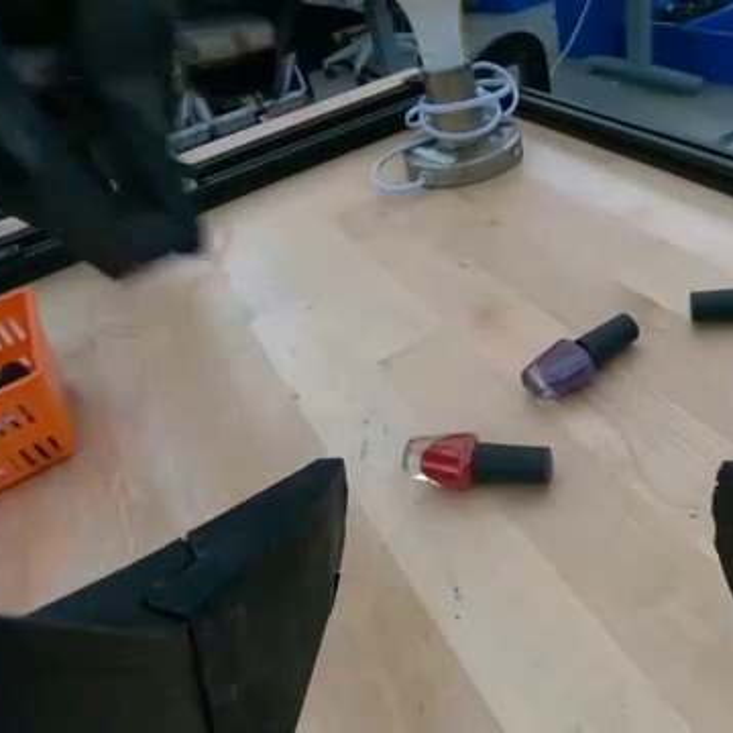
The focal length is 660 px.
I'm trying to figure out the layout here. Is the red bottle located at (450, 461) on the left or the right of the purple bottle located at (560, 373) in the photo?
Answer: Left.
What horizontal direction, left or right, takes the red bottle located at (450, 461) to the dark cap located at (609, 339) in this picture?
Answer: Right.
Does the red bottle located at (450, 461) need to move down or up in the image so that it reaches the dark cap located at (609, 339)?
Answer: Up.
